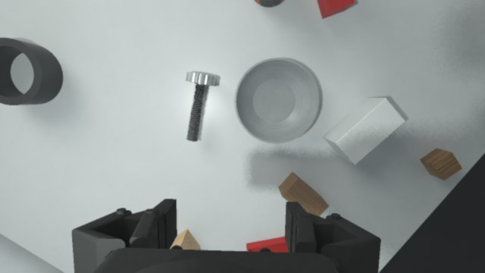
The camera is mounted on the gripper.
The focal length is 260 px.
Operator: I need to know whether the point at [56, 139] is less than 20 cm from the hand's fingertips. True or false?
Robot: False.
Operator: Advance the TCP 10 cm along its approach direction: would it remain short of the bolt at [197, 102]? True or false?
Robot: True.
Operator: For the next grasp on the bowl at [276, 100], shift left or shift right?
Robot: right
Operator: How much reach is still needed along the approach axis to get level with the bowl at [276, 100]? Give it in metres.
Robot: 0.30 m ahead.
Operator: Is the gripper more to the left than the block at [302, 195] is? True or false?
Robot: True.
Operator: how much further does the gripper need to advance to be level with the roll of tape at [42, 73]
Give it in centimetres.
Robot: Approx. 24 cm.
